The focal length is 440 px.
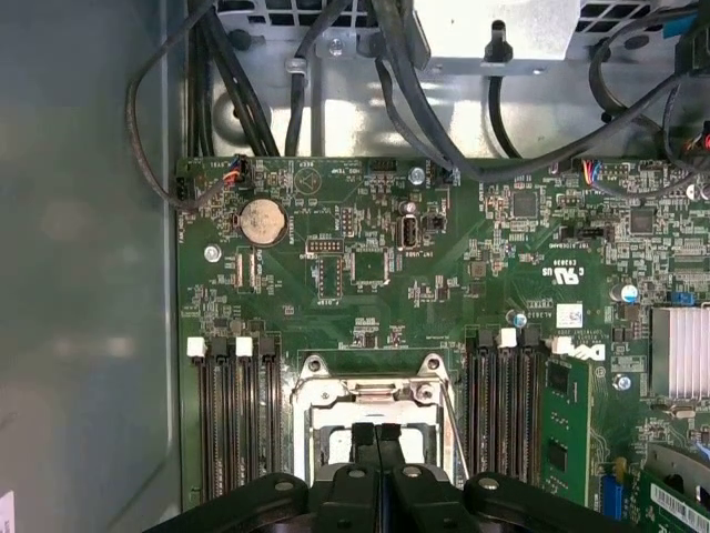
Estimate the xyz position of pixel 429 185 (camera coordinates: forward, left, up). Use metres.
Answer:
(0.206, -0.036, 0.040)

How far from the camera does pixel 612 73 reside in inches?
8.75

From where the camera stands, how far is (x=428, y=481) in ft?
0.35

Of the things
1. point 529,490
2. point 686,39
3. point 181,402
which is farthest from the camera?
point 181,402

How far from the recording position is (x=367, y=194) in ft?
0.67

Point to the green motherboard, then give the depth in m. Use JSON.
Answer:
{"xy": [366, 268], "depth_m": 0.205}

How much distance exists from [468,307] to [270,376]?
9.8cm

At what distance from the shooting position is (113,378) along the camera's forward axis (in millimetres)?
149

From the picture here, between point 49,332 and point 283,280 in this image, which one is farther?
point 283,280

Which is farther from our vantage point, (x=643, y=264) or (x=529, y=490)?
(x=643, y=264)

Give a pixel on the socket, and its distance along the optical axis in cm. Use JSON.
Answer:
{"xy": [372, 389], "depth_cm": 20.0}

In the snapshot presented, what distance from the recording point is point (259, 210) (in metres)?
0.20

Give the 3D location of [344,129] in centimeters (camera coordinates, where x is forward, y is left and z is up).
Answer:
(21.8, 0.4, 7.0)

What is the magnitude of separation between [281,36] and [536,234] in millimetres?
157

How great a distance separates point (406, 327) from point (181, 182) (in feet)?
0.40

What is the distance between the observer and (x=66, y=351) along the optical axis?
0.400 ft

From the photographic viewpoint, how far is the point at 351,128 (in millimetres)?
218

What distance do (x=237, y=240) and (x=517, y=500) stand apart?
15.2 centimetres

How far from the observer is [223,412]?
0.20 metres
